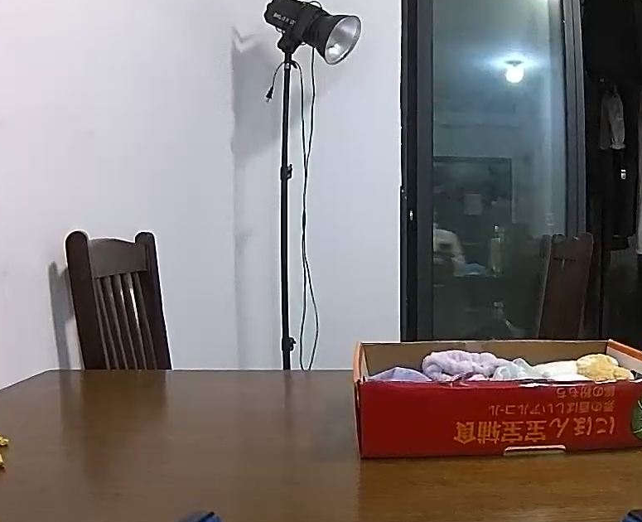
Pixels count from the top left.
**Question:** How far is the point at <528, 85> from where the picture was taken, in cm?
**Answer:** 221.9

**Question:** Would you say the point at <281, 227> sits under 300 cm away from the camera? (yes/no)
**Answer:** Yes

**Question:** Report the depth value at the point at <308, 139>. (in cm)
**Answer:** 216.4

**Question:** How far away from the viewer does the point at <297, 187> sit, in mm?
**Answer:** 2142

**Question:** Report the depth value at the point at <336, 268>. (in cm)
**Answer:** 216.9

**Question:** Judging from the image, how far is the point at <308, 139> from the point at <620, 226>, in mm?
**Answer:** 2189

